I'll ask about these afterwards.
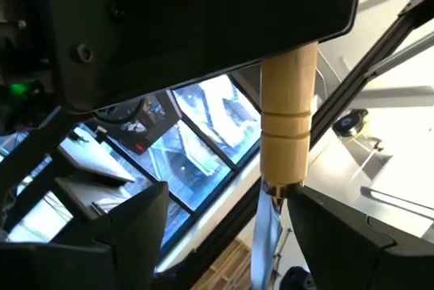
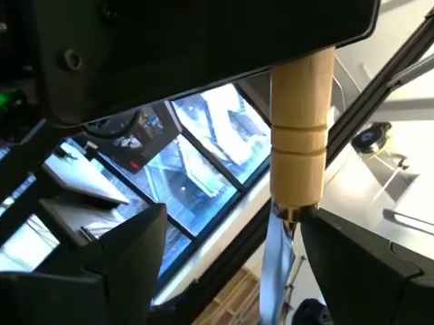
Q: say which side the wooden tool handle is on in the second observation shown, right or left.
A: Right.
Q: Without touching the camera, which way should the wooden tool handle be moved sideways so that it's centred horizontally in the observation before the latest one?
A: Left.
